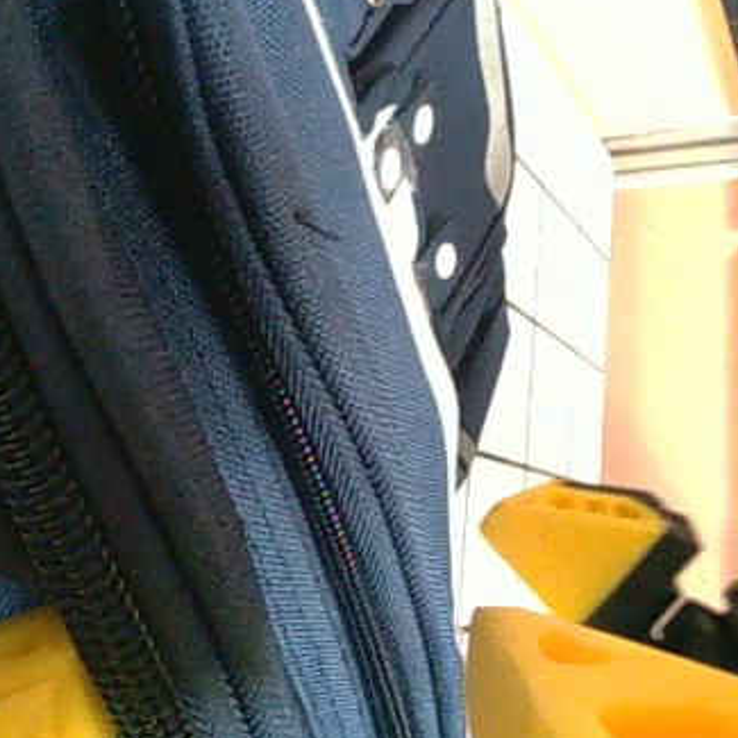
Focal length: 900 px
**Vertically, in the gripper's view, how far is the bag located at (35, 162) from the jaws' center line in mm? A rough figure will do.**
Up by 47 mm.

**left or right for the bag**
Left.

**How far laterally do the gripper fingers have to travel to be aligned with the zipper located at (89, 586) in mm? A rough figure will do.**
Left by 18 mm.

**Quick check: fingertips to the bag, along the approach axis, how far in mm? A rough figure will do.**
16 mm.

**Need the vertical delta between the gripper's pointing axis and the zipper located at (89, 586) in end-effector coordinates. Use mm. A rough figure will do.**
Up by 17 mm.

